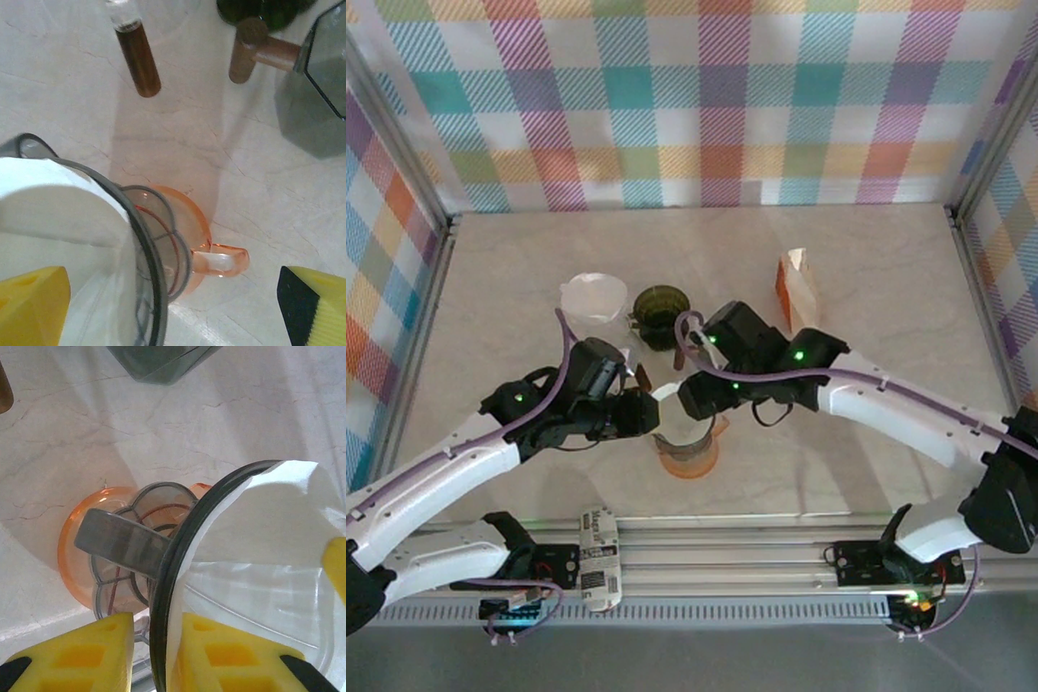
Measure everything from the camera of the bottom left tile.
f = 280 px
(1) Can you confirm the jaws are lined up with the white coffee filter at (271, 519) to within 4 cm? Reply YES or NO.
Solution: NO
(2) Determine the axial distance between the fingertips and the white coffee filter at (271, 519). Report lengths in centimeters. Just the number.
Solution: 3.5
